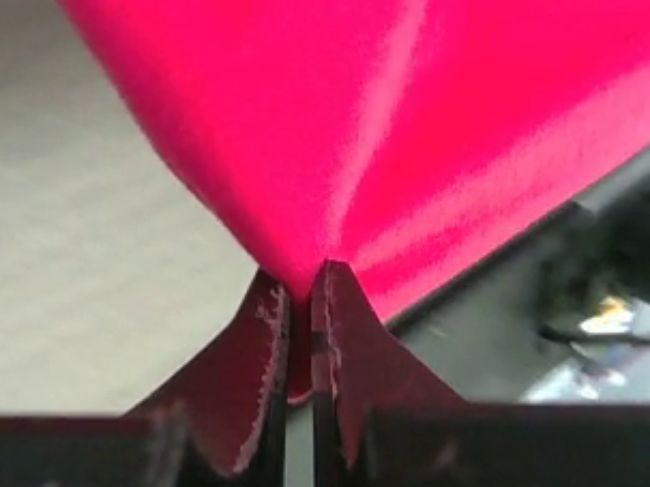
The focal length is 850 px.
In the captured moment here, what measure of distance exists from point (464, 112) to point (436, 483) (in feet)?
0.489

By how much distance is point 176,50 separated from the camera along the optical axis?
0.149m

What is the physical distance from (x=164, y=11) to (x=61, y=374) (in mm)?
119

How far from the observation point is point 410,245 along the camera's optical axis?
0.166 m

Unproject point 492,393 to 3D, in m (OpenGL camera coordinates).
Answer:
(0.091, -0.080, -0.465)

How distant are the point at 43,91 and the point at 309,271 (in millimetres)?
95

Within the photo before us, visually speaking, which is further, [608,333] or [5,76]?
[608,333]

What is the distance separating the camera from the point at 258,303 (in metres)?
0.116

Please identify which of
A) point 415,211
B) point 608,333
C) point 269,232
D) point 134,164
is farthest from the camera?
point 608,333

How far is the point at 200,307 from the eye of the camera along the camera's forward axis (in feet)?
0.858

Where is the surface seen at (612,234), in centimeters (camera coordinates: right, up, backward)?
(16.8, 0.5, -49.4)

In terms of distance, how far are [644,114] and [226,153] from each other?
0.365 ft

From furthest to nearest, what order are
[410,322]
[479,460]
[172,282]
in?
[410,322] > [172,282] > [479,460]

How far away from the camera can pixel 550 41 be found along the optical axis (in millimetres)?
187

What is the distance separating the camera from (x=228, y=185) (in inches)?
5.79

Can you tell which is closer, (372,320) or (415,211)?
(372,320)

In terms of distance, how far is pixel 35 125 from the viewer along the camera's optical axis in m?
0.193

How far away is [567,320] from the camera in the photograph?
19.54 inches

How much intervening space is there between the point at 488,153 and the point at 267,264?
2.43 inches

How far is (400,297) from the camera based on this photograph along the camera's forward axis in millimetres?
166

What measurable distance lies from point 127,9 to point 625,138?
122 millimetres

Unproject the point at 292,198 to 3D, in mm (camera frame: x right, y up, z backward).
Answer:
(-6, 8, -149)

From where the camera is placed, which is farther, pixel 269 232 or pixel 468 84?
pixel 468 84
